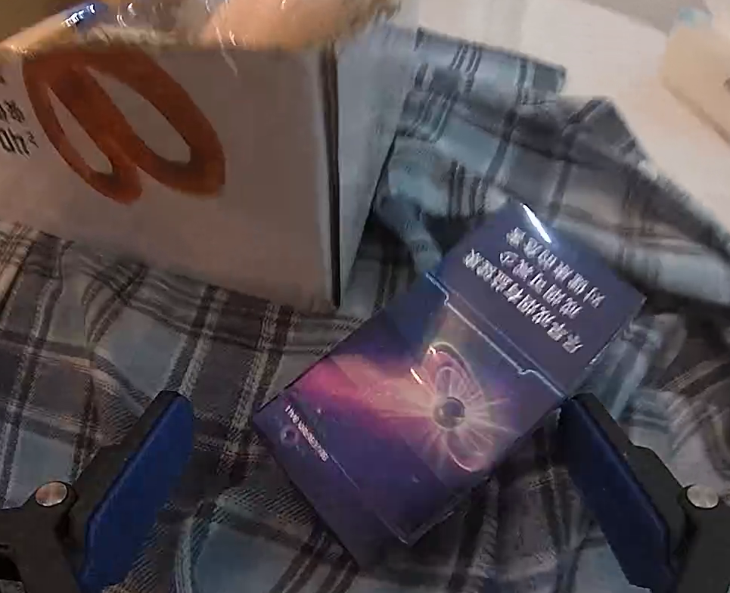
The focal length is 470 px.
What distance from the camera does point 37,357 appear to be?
13.8cm

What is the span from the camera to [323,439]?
0.107 m

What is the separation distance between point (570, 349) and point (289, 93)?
8.5 centimetres

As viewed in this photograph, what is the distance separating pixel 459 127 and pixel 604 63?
17.7 cm

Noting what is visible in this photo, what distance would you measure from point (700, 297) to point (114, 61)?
18.0cm

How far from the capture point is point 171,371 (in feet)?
0.449

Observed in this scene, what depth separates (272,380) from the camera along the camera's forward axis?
0.454ft

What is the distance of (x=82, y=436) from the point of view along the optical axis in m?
0.125

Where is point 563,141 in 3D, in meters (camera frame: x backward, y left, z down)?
(-0.188, -0.090, -0.069)

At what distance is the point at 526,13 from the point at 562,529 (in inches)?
14.87

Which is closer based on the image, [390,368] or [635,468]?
[635,468]

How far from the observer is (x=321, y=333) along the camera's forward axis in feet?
0.479

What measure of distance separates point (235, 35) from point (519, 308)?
4.01 inches

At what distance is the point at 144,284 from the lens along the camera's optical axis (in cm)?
15.4

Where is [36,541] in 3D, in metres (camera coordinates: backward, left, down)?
(-0.054, 0.054, 0.041)

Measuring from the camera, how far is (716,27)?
8.39 inches

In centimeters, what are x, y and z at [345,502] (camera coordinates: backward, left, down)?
(-10.0, 0.5, 4.8)

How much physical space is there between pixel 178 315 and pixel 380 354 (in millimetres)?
77

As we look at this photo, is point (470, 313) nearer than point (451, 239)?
Yes

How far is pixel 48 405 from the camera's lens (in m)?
0.129

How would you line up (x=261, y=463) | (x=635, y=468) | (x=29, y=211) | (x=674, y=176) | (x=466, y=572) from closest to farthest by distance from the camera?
(x=635, y=468) → (x=466, y=572) → (x=261, y=463) → (x=29, y=211) → (x=674, y=176)

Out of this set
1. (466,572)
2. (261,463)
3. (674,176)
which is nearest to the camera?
(466,572)

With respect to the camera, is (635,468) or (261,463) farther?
(261,463)
